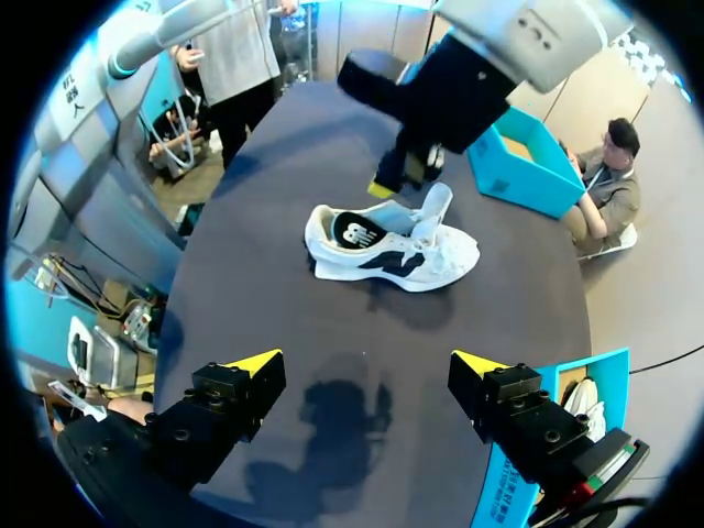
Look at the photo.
Input: How far away from the viewer does the point at (458, 283) sit in m? Digits only.
Output: 0.398
Input: How far away from the viewer does the point at (477, 322) sit in m? Digits only.
Output: 0.371
Input: How far away from the viewer does the point at (362, 332) sit in m? Digits only.
Output: 0.353
Input: How far away from the viewer does the point at (371, 212) sit in m? Digits only.
Output: 0.340
Input: How far away from the viewer does the point at (378, 329) sit in m? Digits only.
Output: 0.357
Input: How far away from the viewer does the point at (242, 349) sit in m? Digits only.
Output: 0.324
Input: Could you estimate how far the point at (437, 268) is from the camera in m? Digits only.
Output: 0.357
